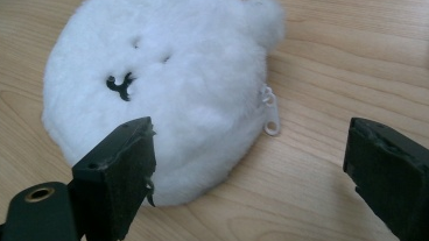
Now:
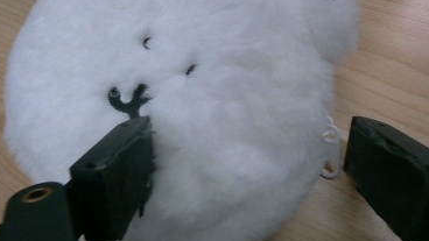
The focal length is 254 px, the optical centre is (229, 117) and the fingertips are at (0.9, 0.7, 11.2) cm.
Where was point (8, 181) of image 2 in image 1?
[46, 156]
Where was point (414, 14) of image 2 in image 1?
[346, 10]
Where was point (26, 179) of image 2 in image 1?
[58, 154]
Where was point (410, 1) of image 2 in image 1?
[344, 1]
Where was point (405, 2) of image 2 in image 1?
[339, 2]
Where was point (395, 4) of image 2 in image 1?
[332, 4]
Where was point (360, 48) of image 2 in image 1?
[303, 39]
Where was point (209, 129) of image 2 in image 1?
[179, 96]
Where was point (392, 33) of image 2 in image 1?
[328, 26]
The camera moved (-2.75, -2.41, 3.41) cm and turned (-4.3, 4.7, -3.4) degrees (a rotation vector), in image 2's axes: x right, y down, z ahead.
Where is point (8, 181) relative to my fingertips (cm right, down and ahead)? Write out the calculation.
Same point in image 1: (46, 156)
Lens distortion: small
With the camera's turn undone = (46, 156) rotated by (4.3, -4.7, 3.4) degrees = (12, 126)
Parallax in y = 126 − 181 = -55 px
Pixels from centre = 126 − 117 = 9 px
Depth = (focal length × move down − pixels from centre × move ahead) / parallax = (254 × (-2.41) − 9 × 3.41) / (-55) = (-612.14 − 30.69) / (-55) = -642.83 / (-55) = 11.7 cm
Right of the camera = (x − centre x) × depth / focal length = (8 − 229) × 11.7 / 254 = -10.2 cm
Down from the camera = (y − centre y) × depth / focal length = (181 − 117) × 11.7 / 254 = 2.9 cm
From the fingertips = (right, down, depth) − fingertips = (-10.2, 2.9, 11.7) − (0.9, 0.7, 11.2) = (-11.1, 2.2, 0.5) cm
Would the fingertips close on that exact spot? no
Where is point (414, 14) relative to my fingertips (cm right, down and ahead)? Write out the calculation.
Same point in image 1: (346, 10)
Lens distortion: small
With the camera's turn undone = (346, 10) rotated by (4.3, -4.7, 3.4) degrees = (332, -2)
Parallax in x = 332 − 414 = -82 px
Pixels from centre = 332 − 229 = 103 px
Depth = (focal length × move right − pixels from centre × move ahead) / parallax = (254 × (-2.75) − 103 × 3.41) / (-82) = (-698.5 − 351.23) / (-82) = -1049.73 / (-82) = 12.8 cm
Right of the camera = (x − centre x) × depth / focal length = (414 − 229) × 12.8 / 254 = 9.3 cm
Down from the camera = (y − centre y) × depth / focal length = (14 − 117) × 12.8 / 254 = -5.2 cm
From the fingertips = (right, down, depth) − fingertips = (9.3, -5.2, 12.8) − (0.9, 0.7, 11.2) = (8.4, -5.9, 1.6) cm
Would the fingertips close on that exact spot? no
